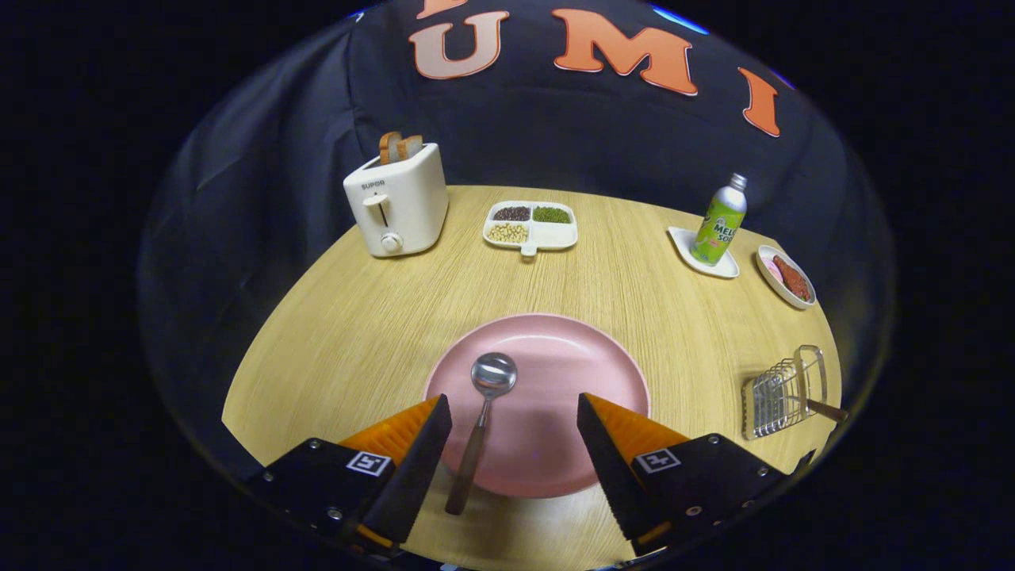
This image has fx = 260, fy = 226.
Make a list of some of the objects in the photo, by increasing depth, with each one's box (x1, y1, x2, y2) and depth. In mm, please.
1. pink plate: [425, 314, 649, 498], 191 mm
2. metal spoon: [445, 352, 517, 515], 234 mm
3. green bottle: [691, 174, 747, 266], 286 mm
4. bread slice: [396, 135, 423, 160], 321 mm
5. white toaster: [343, 143, 449, 257], 323 mm
6. bread slice: [379, 131, 402, 165], 325 mm
7. white divided dish: [668, 227, 740, 279], 362 mm
8. white divided dish: [482, 201, 578, 257], 409 mm

